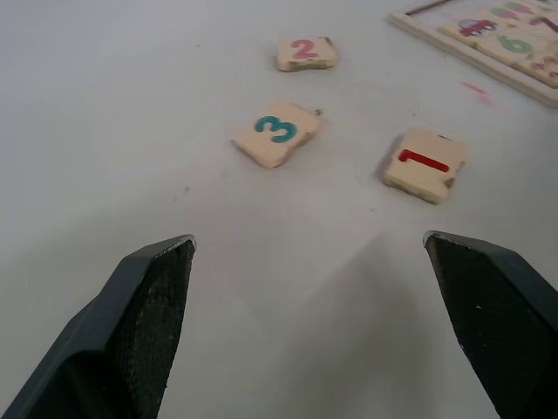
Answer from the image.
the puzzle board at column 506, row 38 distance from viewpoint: 0.20 m
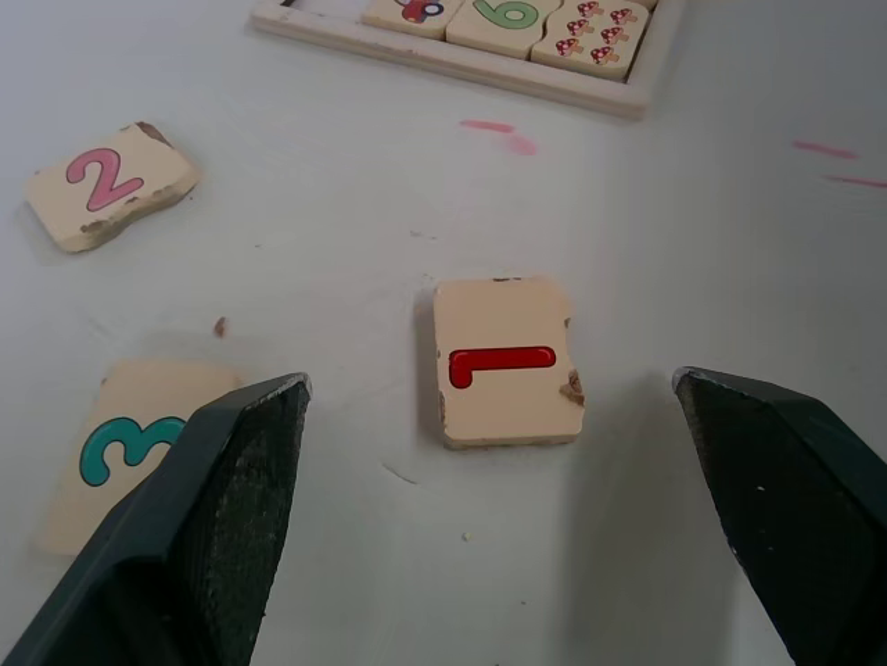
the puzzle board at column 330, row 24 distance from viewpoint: 0.17 m
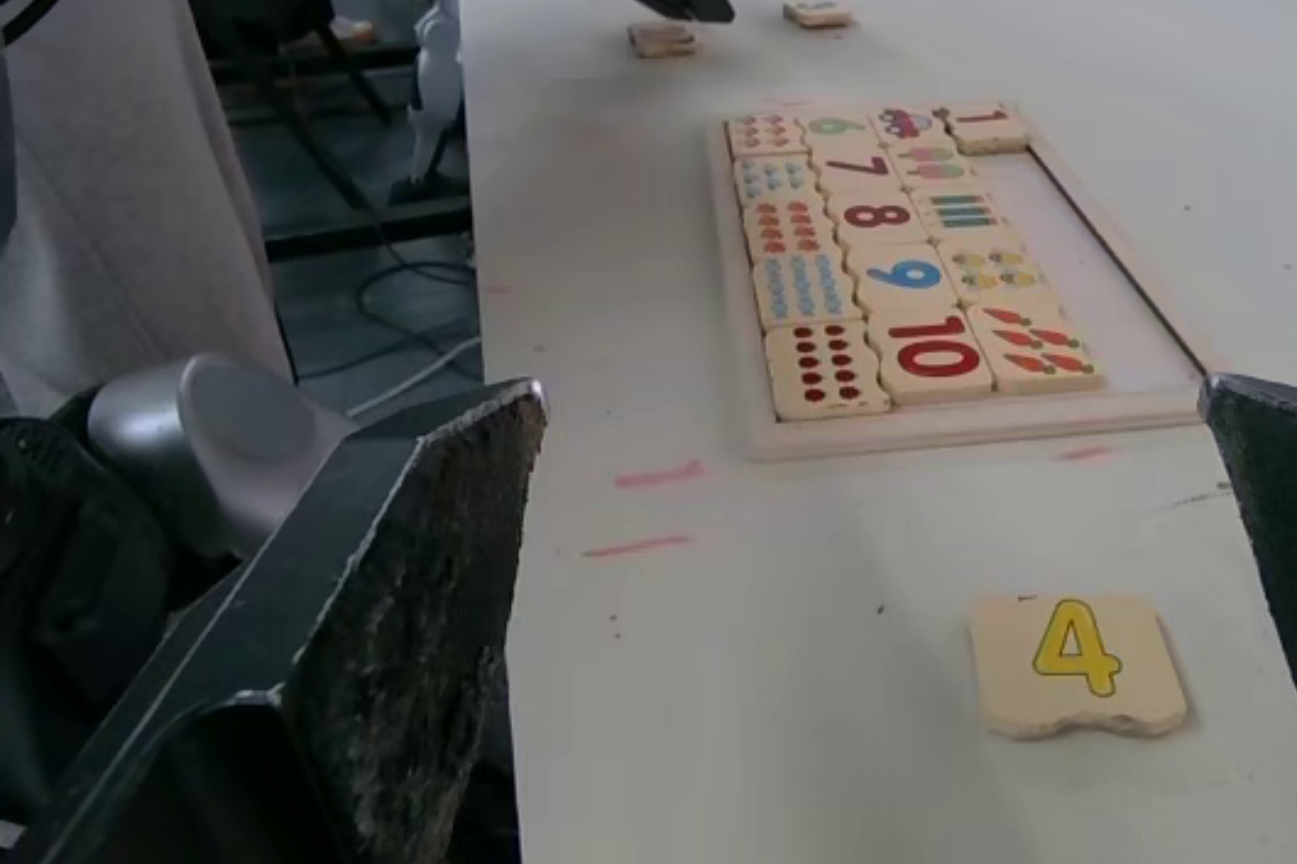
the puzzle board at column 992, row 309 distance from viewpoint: 0.27 m
